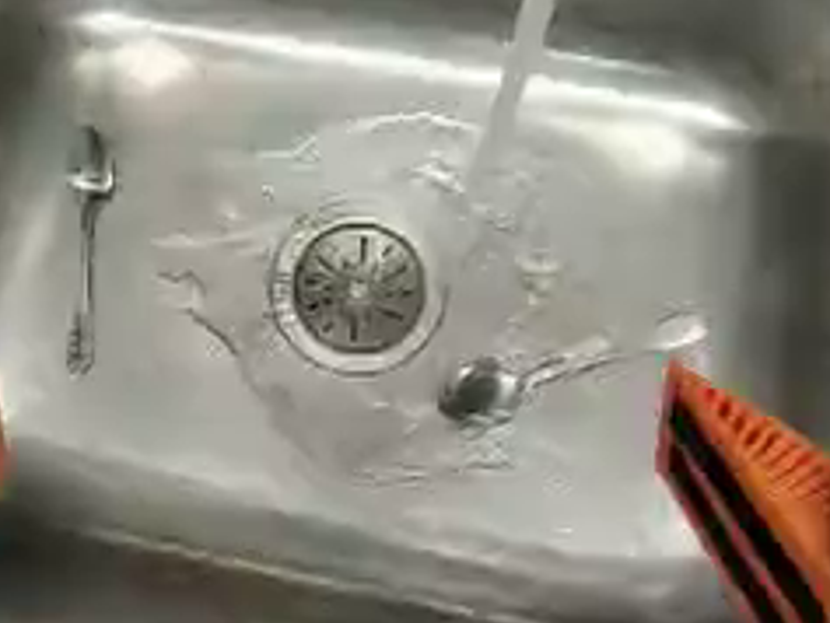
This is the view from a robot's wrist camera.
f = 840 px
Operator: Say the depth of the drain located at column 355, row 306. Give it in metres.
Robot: 0.55 m
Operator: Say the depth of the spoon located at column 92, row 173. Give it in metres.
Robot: 0.56 m
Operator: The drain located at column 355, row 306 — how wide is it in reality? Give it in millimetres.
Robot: 105 mm
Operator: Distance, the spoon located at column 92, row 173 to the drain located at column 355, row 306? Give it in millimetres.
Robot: 195 mm
